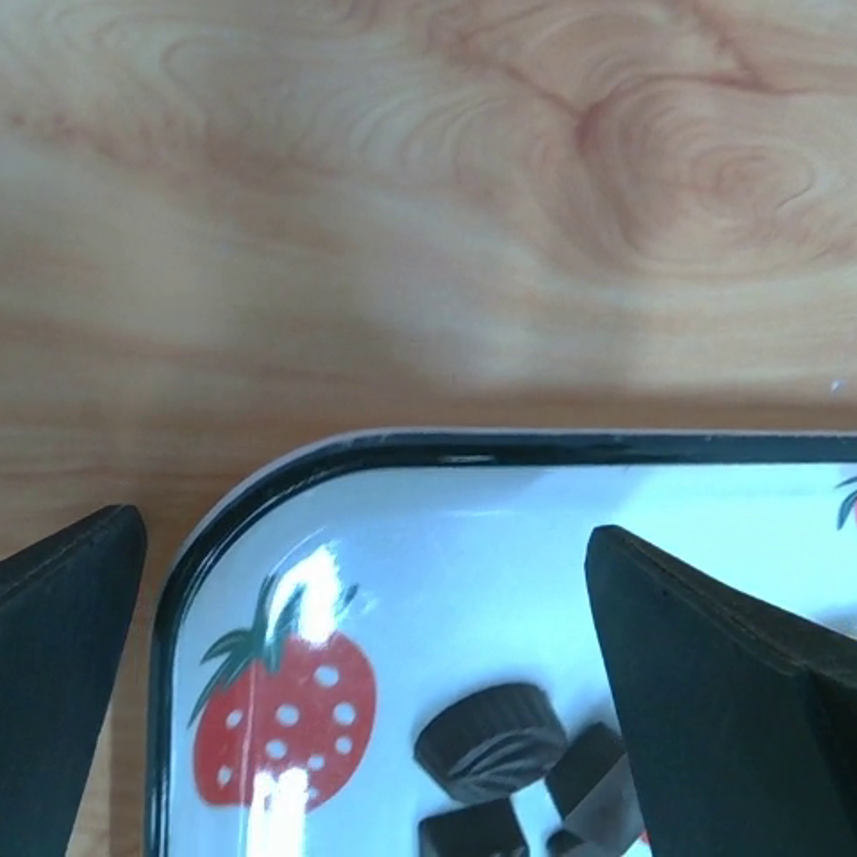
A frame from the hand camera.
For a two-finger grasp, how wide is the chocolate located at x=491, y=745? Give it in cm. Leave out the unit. 3.4
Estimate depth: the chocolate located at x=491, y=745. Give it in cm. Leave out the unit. 18.2
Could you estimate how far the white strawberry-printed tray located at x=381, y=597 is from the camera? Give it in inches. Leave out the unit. 6.7
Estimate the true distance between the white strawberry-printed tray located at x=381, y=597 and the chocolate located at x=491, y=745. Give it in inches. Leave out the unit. 1.9
